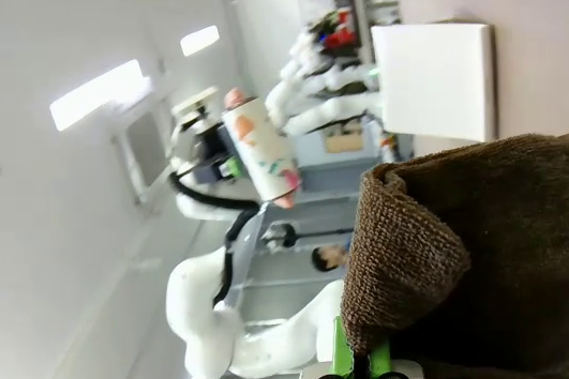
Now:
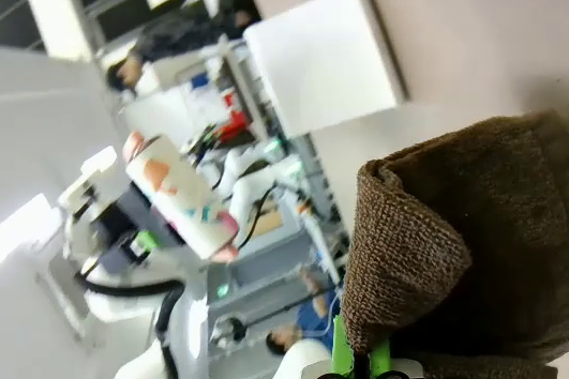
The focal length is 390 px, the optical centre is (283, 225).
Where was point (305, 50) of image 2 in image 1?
[418, 66]
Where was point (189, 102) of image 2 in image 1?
[303, 1]
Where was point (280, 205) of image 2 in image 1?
[365, 129]
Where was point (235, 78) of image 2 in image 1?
out of view
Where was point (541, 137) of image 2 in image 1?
moved
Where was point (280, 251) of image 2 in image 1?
[352, 169]
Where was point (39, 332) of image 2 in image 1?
[102, 190]
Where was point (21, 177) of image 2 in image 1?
[119, 41]
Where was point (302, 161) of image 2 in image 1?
hidden
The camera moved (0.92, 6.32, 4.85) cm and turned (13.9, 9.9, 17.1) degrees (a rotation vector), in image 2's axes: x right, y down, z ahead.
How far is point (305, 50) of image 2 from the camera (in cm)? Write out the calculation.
Match in image 1: (418, 66)
Lens distortion: too large to triangulate
Depth by eye ≈ 30.0 cm
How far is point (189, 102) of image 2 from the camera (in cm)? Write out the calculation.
Match in image 1: (303, 1)
Lens distortion: too large to triangulate
Depth by eye ≈ 575.8 cm
